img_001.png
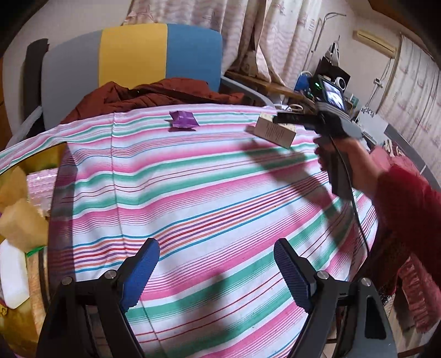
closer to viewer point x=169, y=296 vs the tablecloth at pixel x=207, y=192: Point x=169, y=296.
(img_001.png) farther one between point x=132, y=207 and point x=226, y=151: Point x=226, y=151.
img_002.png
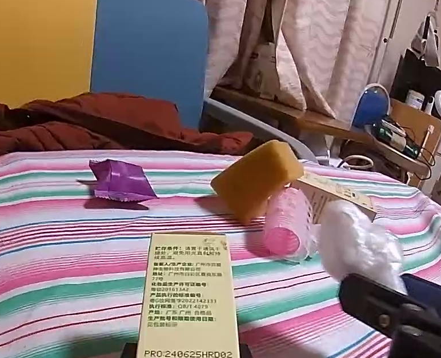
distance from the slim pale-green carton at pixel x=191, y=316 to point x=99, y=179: 8.5 in.
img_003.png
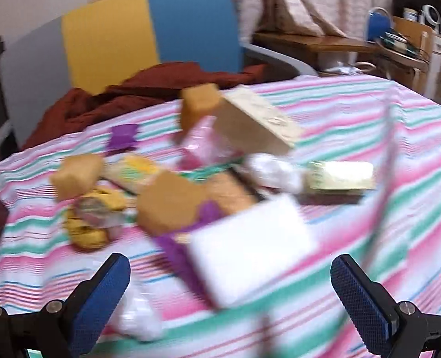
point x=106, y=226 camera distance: 8.0 in.
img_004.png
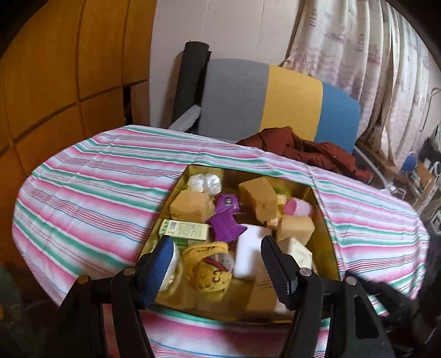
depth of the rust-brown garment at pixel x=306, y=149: 25.0 in.
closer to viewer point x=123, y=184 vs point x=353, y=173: Point x=123, y=184.
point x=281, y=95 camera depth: 32.9 in.
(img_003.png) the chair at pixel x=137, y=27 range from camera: 31.4 in.
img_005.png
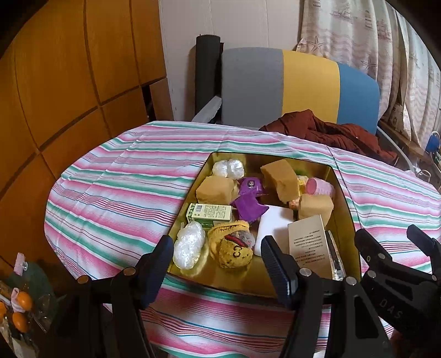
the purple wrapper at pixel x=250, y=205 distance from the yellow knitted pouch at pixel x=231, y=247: 3.7 in.
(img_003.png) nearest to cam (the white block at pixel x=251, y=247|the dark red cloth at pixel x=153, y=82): The white block.
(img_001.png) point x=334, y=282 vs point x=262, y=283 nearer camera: Point x=334, y=282.
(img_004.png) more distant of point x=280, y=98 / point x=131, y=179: Point x=280, y=98.
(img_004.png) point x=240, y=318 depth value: 6.8 in.
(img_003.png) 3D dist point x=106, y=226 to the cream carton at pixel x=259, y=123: 7.3 in.
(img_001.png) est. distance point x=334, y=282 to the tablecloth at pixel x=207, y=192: 7.0 in.
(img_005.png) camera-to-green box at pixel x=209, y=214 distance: 10.4 in.
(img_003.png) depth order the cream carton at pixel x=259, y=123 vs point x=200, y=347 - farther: The cream carton at pixel x=259, y=123.
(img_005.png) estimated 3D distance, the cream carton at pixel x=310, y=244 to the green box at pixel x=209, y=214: 6.1 in.
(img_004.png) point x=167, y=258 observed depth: 4.1 in.
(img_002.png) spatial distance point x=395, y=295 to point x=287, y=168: 7.2 in.
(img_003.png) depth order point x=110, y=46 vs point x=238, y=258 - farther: Point x=110, y=46.
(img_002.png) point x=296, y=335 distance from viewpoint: 7.7 in.
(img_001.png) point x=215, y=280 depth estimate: 5.7 in.
